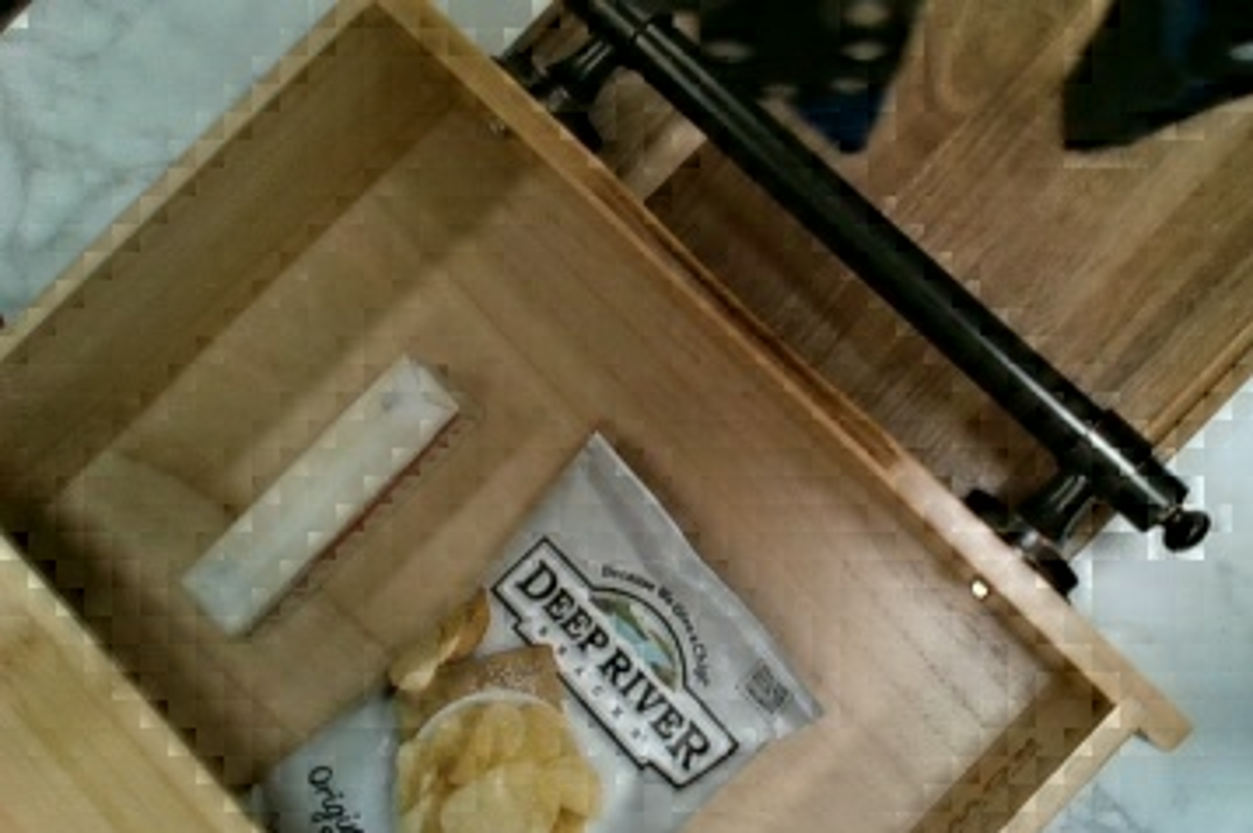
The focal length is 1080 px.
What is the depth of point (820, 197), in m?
0.370
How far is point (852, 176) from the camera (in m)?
0.442
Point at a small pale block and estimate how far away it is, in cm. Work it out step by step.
Pixel: (379, 435)
Opposite edges: (206, 613), (433, 380)
Span in the image = sqrt((433 - 206)^2 + (613 - 380)^2) = 325 px
Real span: about 11.5 cm
Distance from the camera = focal length * real span / span in the image = 1080 * 11.5 / 325 = 38.2 cm
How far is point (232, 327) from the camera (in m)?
0.438
